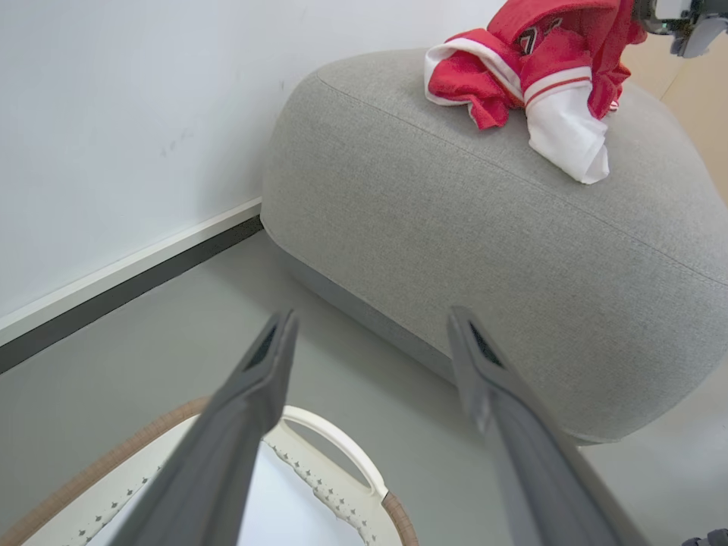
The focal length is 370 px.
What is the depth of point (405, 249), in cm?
41.4
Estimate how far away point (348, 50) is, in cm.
65.4
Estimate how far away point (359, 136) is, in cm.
39.9
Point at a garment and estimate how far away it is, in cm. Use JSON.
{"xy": [536, 63], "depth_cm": 34.1}
